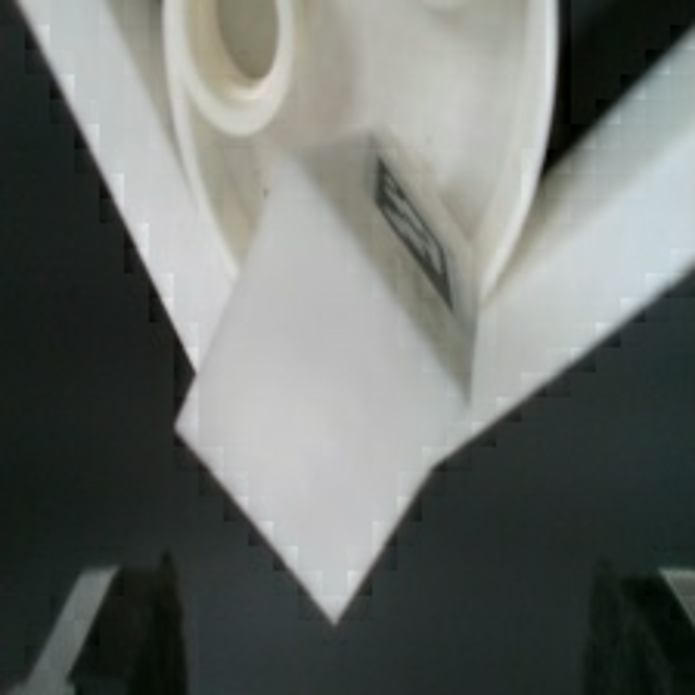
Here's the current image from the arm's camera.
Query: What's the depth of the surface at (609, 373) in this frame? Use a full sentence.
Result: In this image, the depth of the surface at (609, 373) is roughly 180 mm.
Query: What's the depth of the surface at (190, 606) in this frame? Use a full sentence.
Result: In this image, the depth of the surface at (190, 606) is roughly 222 mm.
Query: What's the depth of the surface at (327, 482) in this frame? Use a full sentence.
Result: In this image, the depth of the surface at (327, 482) is roughly 88 mm.
